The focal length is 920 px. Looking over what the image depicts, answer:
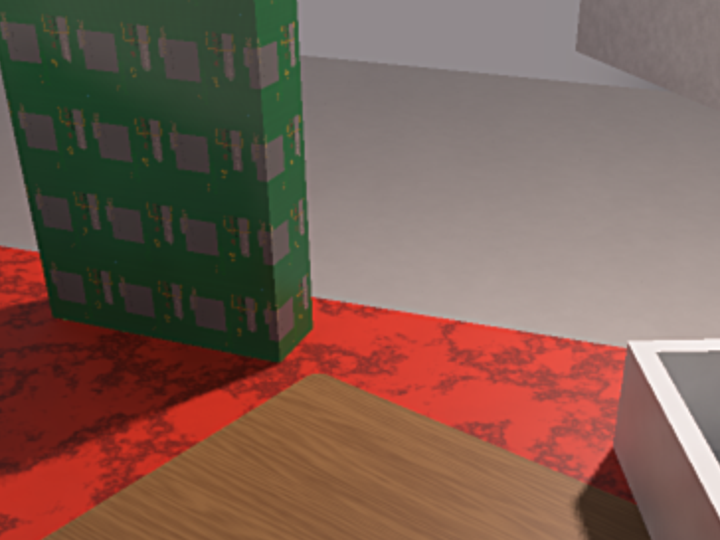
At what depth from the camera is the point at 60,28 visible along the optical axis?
24.28 inches

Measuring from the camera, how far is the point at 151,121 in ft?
2.028

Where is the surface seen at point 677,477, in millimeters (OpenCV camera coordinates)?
(158, 103, 441)

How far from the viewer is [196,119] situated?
60.4cm

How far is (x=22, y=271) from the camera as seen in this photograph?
803mm

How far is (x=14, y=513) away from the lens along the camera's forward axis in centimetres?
51.9

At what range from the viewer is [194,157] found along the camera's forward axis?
61.6cm

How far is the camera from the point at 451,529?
0.495m

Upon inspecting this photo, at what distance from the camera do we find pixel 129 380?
0.643 meters

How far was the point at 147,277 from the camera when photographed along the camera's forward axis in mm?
674
